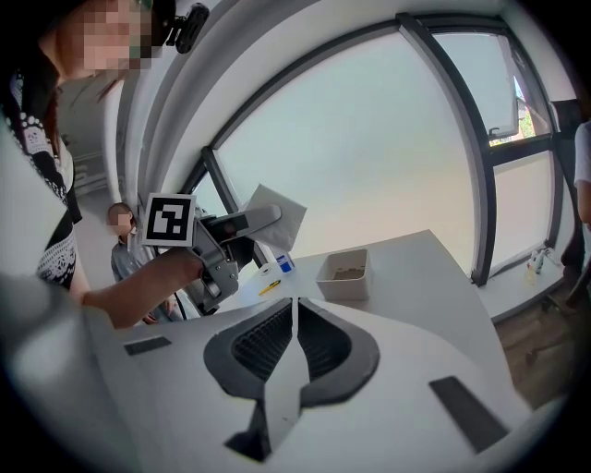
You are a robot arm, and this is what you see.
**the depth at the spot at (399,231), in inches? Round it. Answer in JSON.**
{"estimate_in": 28}

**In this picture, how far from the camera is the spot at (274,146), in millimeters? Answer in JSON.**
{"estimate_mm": 829}

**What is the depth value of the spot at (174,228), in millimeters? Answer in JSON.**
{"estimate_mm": 134}

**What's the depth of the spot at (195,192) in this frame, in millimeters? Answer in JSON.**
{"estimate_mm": 1383}

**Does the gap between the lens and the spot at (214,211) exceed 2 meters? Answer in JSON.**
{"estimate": false}

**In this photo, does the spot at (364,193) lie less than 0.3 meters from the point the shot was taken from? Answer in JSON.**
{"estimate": false}

